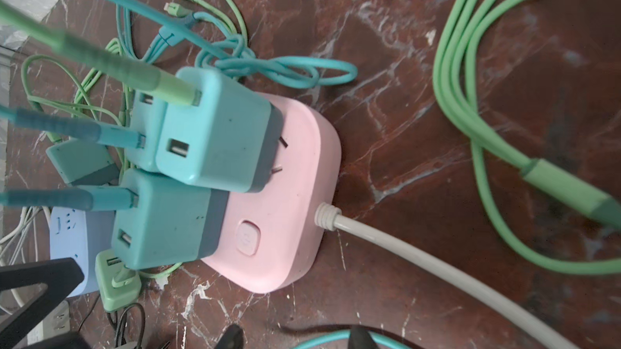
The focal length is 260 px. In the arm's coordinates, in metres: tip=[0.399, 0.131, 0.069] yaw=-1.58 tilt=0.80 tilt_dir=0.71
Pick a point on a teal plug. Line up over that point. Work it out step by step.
Teal plug: at (167, 231)
Going straight down, the gripper lands at: (349, 295)
Gap right in the picture ≈ -0.061 m
Gap up in the picture ≈ 0.033 m
Picture right, in the arm's axes = (cos(yaw), sin(yaw)) = (cos(-1.58), sin(-1.58)) = (-0.009, -1.000)
Picture up, in the arm's axes = (-sin(yaw), cos(yaw)) = (1.000, -0.009)
Move = gap right × picture right + gap up × picture up = -0.061 × (-0.009, -1.000) + 0.033 × (1.000, -0.009) = (0.034, 0.061) m
Goal = tip + move = (0.399, 0.131) + (0.034, 0.061) = (0.433, 0.192) m
Length of the move = √(0.034² + 0.061²) = 0.070 m
Lined up before the move (within 0.02 m)? 0.070 ≥ 0.02, so no
